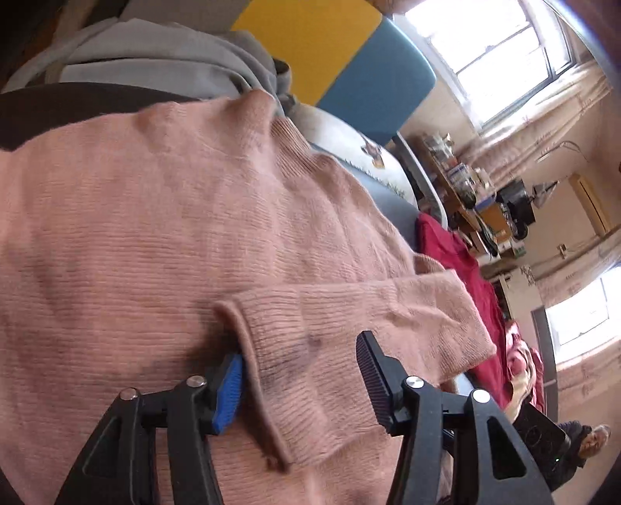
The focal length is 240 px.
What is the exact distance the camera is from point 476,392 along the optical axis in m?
0.063

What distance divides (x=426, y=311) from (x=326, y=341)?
14.5cm

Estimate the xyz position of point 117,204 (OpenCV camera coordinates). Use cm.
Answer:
(-10.7, -3.8, 10.3)

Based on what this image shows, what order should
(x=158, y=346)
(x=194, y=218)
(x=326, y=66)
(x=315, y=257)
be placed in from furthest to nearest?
1. (x=326, y=66)
2. (x=315, y=257)
3. (x=194, y=218)
4. (x=158, y=346)

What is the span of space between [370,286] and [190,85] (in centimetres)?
47.2

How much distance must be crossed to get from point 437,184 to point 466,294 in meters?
1.100

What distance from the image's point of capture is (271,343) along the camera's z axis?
117 millimetres

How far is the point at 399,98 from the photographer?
696 millimetres

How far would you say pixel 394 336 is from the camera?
0.627ft

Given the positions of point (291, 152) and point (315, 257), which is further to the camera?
point (291, 152)

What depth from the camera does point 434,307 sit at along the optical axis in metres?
0.246

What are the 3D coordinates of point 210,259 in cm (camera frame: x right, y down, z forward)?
(-5.2, -0.6, 12.8)

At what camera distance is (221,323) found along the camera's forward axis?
118mm

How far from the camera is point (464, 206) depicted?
1.028m

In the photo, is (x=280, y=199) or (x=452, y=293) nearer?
(x=280, y=199)

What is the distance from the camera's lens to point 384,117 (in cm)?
76.1

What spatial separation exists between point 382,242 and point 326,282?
0.362ft

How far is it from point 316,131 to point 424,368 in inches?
23.68

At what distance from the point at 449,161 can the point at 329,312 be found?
1405 mm

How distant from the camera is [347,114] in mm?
725

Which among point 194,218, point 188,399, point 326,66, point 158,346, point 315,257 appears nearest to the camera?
point 188,399

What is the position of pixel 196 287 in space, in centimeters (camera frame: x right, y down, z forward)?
(-5.7, 0.9, 11.7)

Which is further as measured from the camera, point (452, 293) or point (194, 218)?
point (452, 293)
